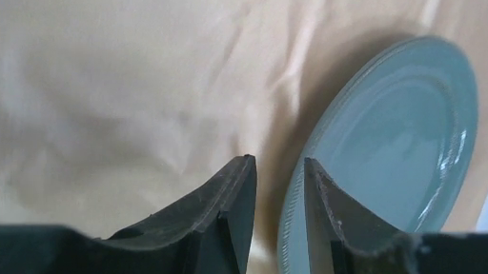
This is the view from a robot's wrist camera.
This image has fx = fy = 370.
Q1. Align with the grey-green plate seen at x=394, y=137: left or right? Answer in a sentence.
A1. The answer is right.

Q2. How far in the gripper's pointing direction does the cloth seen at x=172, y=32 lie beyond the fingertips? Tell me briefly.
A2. 4.5 centimetres in the pointing direction.

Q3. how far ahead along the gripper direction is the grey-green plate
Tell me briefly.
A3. Around 8.3 centimetres to go.

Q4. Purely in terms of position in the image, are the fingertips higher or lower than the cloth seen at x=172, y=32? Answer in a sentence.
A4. The fingertips are lower in the image.

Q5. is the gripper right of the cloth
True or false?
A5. True.

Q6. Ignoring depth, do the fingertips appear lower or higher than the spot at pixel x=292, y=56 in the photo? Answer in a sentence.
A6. In the photo, the fingertips appear lower than the spot at pixel x=292, y=56.

